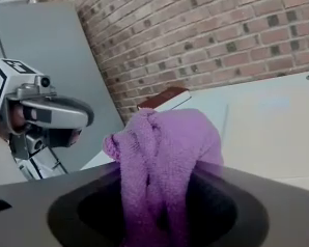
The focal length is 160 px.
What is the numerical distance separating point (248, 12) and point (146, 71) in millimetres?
613

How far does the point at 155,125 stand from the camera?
0.099m

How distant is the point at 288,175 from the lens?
246 millimetres

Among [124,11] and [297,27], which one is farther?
[124,11]

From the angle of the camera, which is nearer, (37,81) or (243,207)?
(243,207)

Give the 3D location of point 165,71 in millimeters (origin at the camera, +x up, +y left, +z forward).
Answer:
(283, -60, 816)

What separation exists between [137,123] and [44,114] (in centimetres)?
16.6

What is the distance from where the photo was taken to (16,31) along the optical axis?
53.9 centimetres

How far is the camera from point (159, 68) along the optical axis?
82.5 cm

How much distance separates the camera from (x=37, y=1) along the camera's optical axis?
1.034m

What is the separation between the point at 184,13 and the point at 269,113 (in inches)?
21.62

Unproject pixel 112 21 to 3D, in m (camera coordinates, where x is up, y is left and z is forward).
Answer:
(0.601, 0.263, 0.787)

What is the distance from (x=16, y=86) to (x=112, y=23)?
0.821 metres

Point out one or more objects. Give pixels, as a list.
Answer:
- crumpled purple cloth [159, 162]

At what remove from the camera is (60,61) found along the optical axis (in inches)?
30.05

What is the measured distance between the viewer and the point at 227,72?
0.657 m

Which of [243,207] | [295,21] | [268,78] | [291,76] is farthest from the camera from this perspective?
[268,78]

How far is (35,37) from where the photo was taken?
627 millimetres
